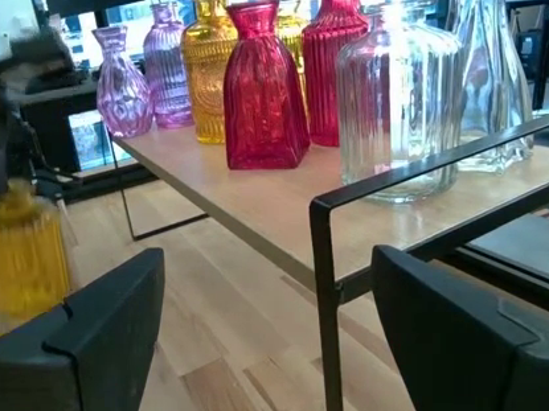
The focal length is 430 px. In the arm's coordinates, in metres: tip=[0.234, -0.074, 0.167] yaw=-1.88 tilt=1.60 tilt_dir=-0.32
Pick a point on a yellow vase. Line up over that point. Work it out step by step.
Yellow vase: at (24, 257)
Spot straight below the gripper: below the image
Error right in the image ≈ -0.169 m
Error up in the image ≈ 0.179 m
Image right, in the arm's axes = (cos(yaw), sin(yaw)) = (cos(-1.88), sin(-1.88)) = (-0.304, -0.953)
Image up, in the arm's axes = (-sin(yaw), cos(yaw)) = (0.953, -0.304)
Move = error right × image right + error up × image up = -0.169 × (-0.304, -0.953) + 0.179 × (0.953, -0.304) = (0.222, 0.107) m
Target = tip + move = (0.234, -0.074) + (0.222, 0.107) = (0.456, 0.033) m
Distance to move = √(0.222² + 0.107²) = 0.246 m
Already lined up (within 0.02 m)? 0.246 ≥ 0.02, so no
